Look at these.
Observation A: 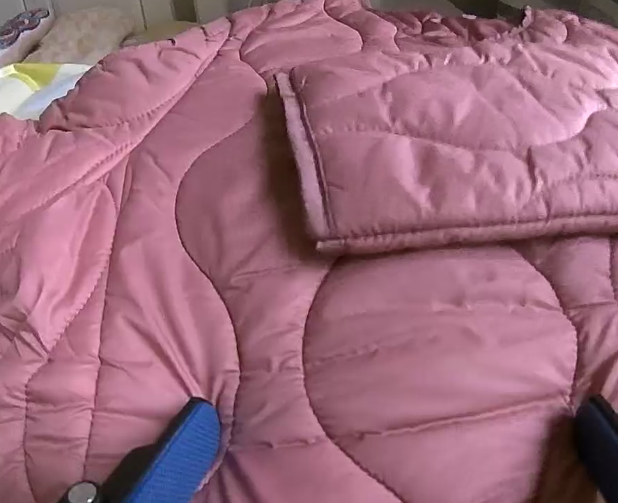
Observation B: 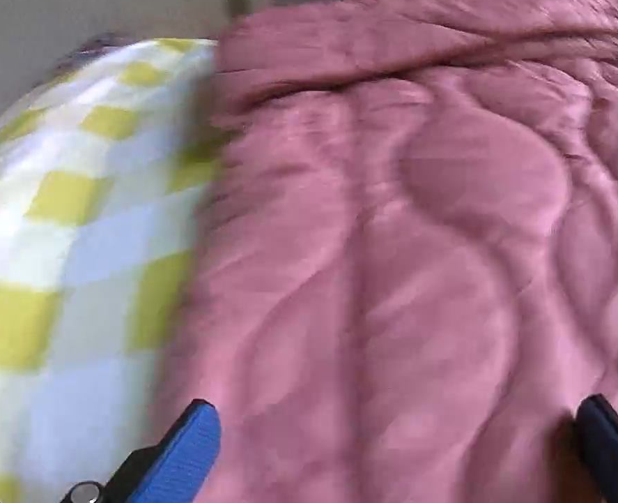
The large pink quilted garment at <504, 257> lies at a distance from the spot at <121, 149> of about 315mm.
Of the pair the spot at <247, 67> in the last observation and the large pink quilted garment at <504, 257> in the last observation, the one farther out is the spot at <247, 67> in the last observation.
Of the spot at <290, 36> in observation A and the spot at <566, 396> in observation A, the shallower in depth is the spot at <566, 396> in observation A.
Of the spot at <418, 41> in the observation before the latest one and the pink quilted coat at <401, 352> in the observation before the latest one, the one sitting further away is the spot at <418, 41> in the observation before the latest one.
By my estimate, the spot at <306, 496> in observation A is 84mm from the camera.
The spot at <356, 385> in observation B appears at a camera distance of 114mm.
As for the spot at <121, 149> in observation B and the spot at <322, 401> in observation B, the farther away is the spot at <121, 149> in observation B.
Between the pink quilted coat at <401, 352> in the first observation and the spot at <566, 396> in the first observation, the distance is 44mm.
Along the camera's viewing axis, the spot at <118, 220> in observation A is 151mm out.
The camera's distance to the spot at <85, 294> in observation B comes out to 217mm.
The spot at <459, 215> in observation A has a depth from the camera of 118mm.
